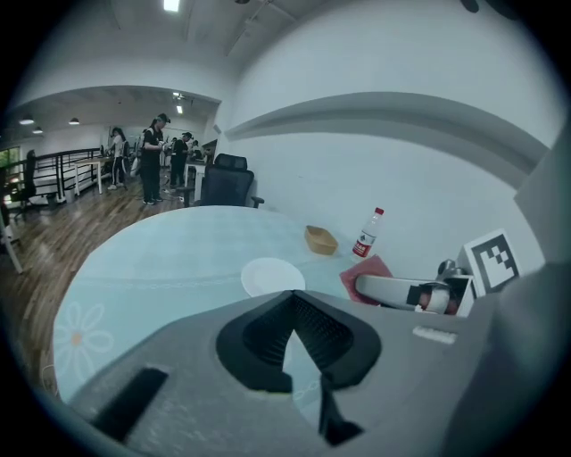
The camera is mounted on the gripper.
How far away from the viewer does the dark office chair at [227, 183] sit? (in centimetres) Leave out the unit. 115.6
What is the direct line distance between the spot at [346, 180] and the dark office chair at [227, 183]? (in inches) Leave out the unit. 40.0
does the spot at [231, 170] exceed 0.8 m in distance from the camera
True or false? true
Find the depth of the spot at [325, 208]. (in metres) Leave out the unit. 0.716
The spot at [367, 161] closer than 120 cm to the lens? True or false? true
